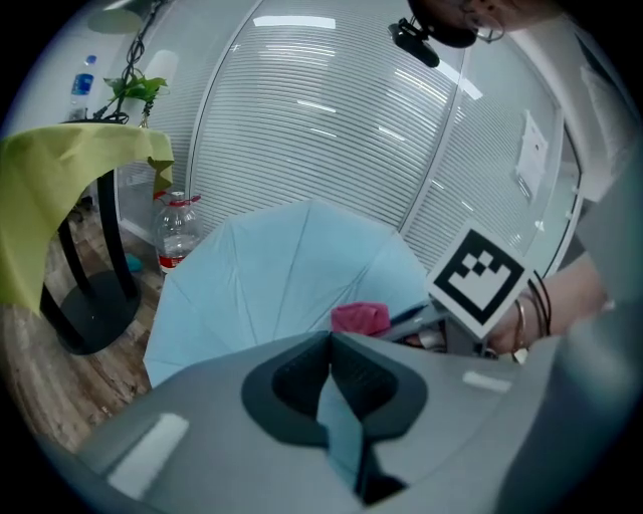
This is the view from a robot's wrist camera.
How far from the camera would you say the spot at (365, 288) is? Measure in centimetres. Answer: 25.7 centimetres
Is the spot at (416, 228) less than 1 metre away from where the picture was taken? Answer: yes
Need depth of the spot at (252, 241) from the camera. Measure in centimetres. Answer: 29.9 centimetres
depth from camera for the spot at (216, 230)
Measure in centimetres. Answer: 34.0 centimetres
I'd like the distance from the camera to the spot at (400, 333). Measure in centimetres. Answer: 13.3 centimetres
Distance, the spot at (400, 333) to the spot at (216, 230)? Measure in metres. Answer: 0.435 metres
